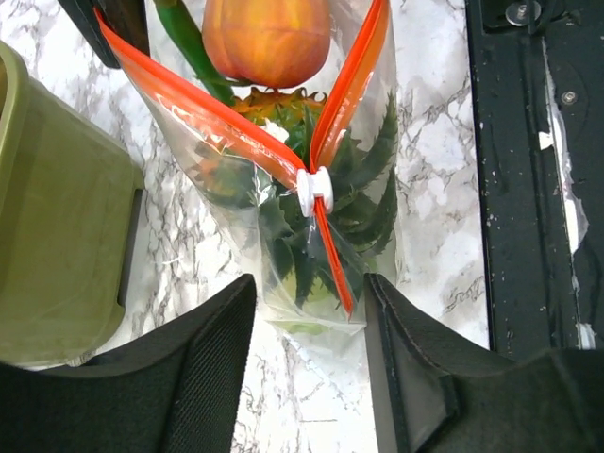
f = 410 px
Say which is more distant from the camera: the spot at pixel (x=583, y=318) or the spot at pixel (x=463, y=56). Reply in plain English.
Depth comparison of the spot at pixel (x=583, y=318) and the spot at pixel (x=463, y=56): the farther is the spot at pixel (x=463, y=56).
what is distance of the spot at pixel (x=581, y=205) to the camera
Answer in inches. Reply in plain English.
Along the camera's viewing axis, the spot at pixel (x=581, y=205) is 12.3 inches out.
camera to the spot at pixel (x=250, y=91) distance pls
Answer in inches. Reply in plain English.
The spot at pixel (x=250, y=91) appears at a camera distance of 8.5 inches.
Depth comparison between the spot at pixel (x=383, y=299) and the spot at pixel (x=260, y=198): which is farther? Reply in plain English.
Measured from the camera, the farther of the spot at pixel (x=383, y=299) and the spot at pixel (x=260, y=198) is the spot at pixel (x=260, y=198).
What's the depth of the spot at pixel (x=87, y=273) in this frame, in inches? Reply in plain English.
Relative to the camera, the spot at pixel (x=87, y=273) sits at a depth of 14.8 inches.
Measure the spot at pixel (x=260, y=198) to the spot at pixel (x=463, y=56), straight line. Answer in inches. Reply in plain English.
As the crow flies, the spot at pixel (x=260, y=198) to the spot at pixel (x=463, y=56) is 13.1 inches.
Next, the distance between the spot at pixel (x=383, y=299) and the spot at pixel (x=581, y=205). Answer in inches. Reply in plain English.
The vector from the spot at pixel (x=383, y=299) to the spot at pixel (x=581, y=205) has a length of 11.3 inches.
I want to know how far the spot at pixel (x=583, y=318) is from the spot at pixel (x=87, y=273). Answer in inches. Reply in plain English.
The direct distance between the spot at pixel (x=583, y=318) and the spot at pixel (x=87, y=273) works out to 16.3 inches.
